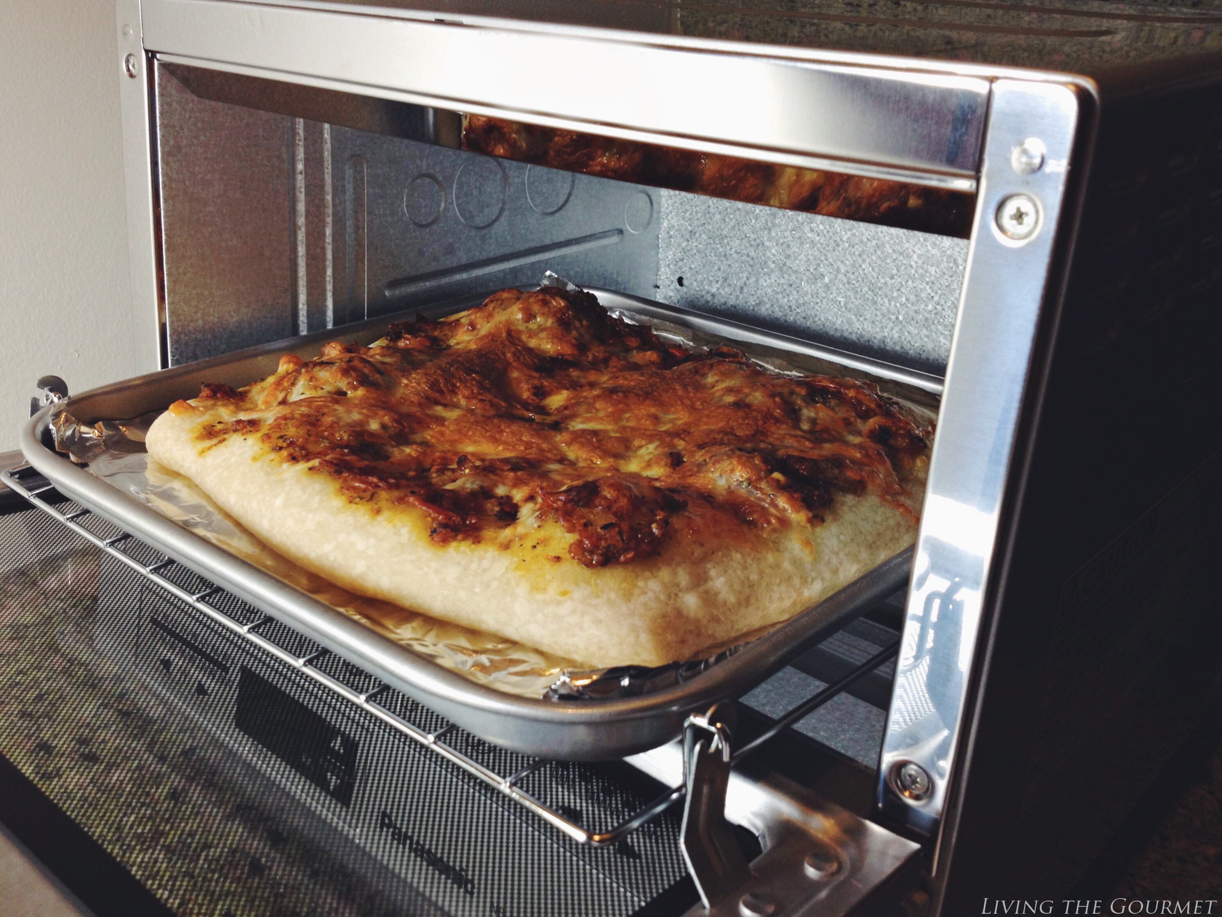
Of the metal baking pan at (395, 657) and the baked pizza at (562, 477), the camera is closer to the metal baking pan.
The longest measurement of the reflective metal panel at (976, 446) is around 220 millimeters.
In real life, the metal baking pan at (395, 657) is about 298 millimeters long.
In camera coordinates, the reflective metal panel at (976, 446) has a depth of 471 millimeters.
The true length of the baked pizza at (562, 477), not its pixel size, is 313 millimeters.
